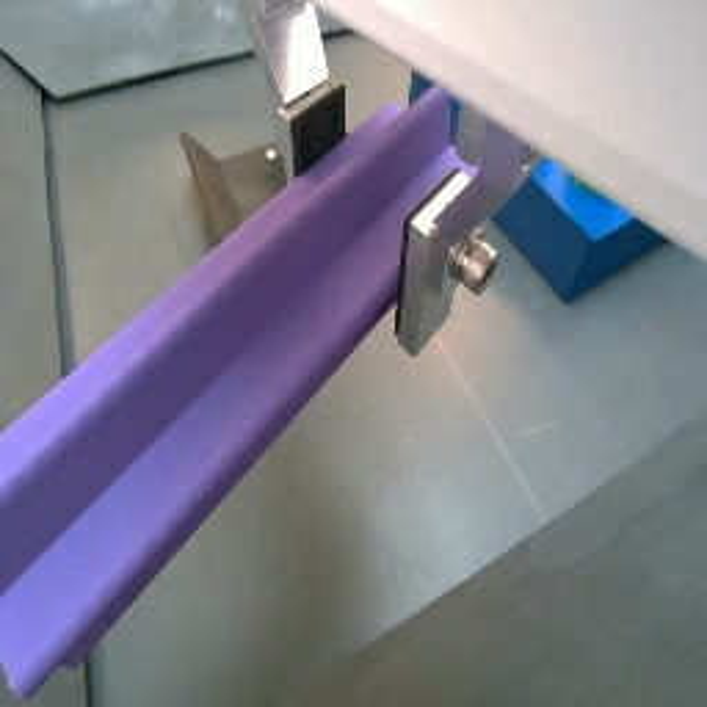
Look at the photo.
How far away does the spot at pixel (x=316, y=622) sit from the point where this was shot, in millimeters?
227 mm
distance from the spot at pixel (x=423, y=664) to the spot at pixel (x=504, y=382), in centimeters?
16.2 cm
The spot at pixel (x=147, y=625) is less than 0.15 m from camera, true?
No
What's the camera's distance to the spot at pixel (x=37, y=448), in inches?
3.4 in
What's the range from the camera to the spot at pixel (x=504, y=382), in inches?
11.9 in
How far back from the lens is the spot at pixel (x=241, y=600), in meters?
0.232 m
